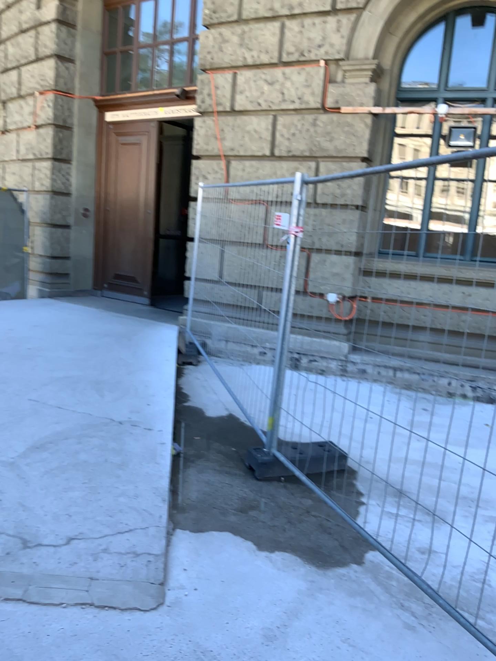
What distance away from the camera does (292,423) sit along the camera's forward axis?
4.61 m

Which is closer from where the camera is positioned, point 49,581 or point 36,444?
point 49,581

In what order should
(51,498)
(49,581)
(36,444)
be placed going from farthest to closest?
(36,444), (51,498), (49,581)

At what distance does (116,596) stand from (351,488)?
1.76 metres

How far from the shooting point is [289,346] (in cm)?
359

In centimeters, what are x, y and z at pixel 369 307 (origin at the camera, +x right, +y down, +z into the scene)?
(60, -11, 278)

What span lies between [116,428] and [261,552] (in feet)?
5.30

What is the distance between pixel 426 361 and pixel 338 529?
120 cm

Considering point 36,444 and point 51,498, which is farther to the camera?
point 36,444

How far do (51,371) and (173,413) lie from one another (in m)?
1.23

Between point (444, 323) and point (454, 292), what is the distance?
5.3 inches

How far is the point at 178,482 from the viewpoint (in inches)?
136

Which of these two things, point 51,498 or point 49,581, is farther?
point 51,498

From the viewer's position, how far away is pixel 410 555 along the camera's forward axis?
2881mm

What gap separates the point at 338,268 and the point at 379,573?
1.56 meters

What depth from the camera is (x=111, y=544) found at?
2633 millimetres

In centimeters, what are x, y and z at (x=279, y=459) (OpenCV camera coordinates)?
(21, 91, 384)

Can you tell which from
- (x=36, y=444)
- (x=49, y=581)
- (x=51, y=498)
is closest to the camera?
(x=49, y=581)

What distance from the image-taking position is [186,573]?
100 inches

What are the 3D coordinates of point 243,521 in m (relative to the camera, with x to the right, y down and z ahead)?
(-0.03, 1.07, 3.07)

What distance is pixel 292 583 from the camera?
2539 millimetres

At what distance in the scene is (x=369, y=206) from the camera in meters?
2.79

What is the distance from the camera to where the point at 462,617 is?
213 centimetres
